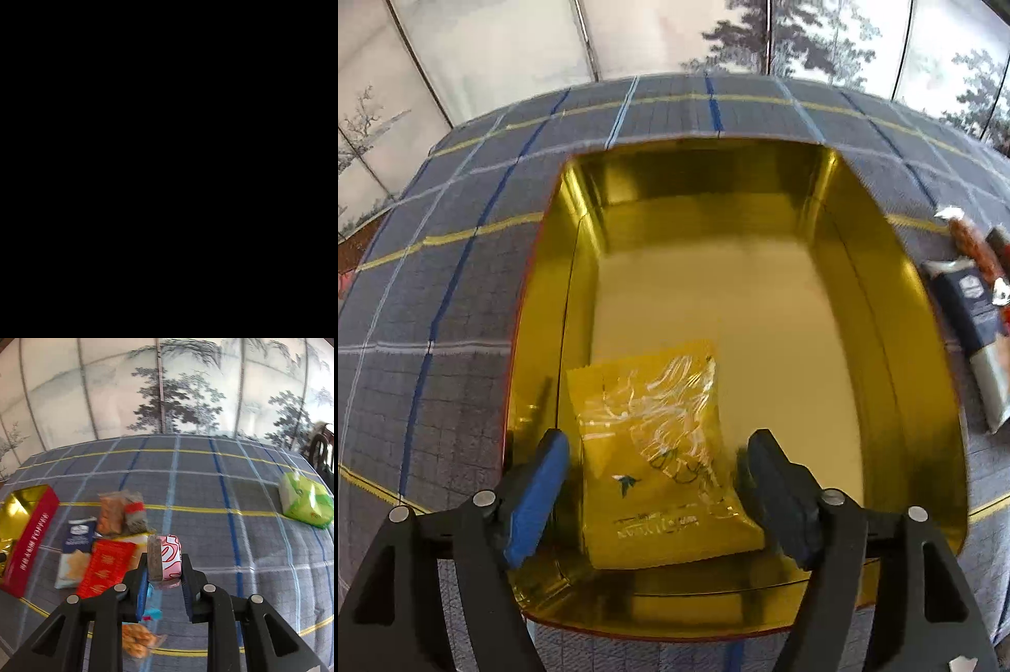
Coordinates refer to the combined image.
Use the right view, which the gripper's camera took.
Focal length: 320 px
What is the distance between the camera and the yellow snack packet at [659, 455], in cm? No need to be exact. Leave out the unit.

12

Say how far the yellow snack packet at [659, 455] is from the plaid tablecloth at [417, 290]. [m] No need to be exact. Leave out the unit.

0.24

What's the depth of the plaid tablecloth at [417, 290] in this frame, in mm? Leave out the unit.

201

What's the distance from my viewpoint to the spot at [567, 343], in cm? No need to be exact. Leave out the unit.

16

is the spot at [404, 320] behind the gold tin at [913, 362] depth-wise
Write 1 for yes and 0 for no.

1

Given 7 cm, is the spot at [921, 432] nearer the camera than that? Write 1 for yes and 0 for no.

0

